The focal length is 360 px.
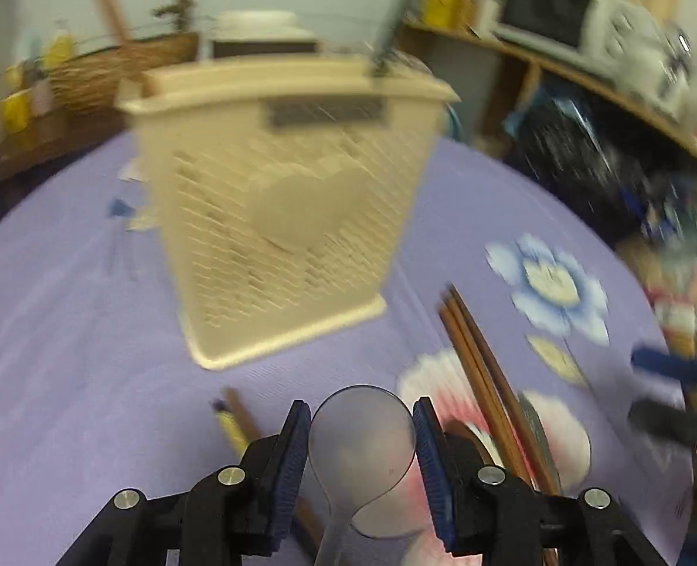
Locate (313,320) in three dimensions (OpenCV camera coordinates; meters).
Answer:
(-0.021, 0.022, 0.217)

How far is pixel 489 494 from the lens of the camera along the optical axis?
66 millimetres

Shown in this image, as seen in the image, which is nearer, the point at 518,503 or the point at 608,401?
the point at 518,503

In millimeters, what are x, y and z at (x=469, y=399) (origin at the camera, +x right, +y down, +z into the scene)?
(75, 71, 206)

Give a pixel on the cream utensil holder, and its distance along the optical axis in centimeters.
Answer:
(285,188), 13.9 centimeters

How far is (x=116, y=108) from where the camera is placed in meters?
0.571

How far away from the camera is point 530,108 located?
0.720 metres

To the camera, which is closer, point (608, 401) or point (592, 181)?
point (608, 401)

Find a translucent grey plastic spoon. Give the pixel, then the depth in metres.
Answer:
[359, 452], 0.111 metres

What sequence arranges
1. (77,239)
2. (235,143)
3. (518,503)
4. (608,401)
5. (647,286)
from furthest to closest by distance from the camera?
(647,286), (77,239), (608,401), (235,143), (518,503)

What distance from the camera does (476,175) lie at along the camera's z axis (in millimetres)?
455

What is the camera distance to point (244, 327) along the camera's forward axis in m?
0.188

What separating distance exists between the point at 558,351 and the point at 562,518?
22.3 centimetres

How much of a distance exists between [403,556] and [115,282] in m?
0.265

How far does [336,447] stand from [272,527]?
5.0 cm

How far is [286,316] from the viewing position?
0.199 m

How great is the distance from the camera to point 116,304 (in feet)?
0.725

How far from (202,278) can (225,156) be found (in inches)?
2.25

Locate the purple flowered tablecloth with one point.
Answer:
(68,305)

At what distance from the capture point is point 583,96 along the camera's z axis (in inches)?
25.93
